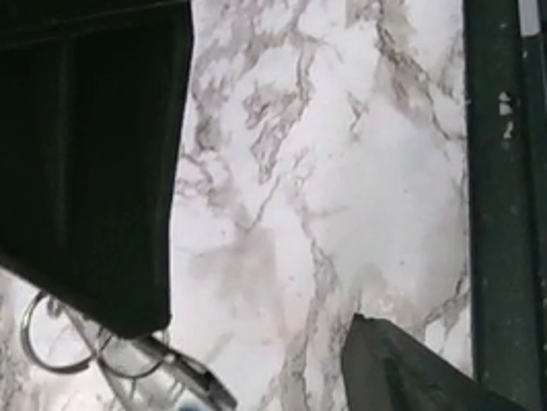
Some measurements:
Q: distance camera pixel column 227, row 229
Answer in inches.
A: About 18.4 inches from the camera.
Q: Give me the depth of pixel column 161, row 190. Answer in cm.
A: It's 16.7 centimetres away.
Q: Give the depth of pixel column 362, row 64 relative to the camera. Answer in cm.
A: 49.3 centimetres from the camera.
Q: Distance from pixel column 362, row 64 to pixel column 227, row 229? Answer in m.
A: The distance is about 0.129 metres.
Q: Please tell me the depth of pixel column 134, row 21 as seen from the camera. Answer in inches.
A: 5.3 inches, roughly.
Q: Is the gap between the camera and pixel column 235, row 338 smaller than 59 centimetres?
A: Yes
